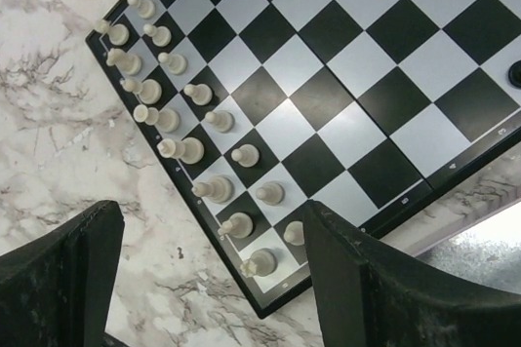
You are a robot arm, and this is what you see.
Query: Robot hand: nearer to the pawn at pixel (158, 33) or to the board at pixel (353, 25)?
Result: the board
